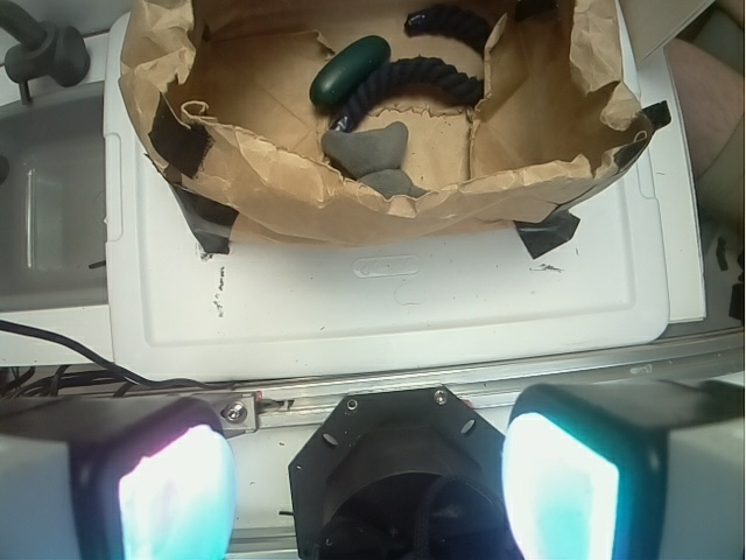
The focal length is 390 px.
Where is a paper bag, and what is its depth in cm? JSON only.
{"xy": [218, 72], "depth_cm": 27.6}
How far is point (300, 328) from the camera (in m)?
0.279
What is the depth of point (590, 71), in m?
0.173
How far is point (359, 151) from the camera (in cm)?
24.4
